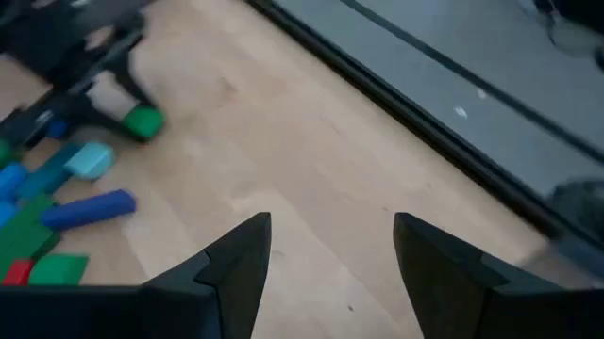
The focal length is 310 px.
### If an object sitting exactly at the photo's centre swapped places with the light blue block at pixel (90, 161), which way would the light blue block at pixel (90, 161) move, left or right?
Right.

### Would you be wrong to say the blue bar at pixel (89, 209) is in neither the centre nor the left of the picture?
Yes.

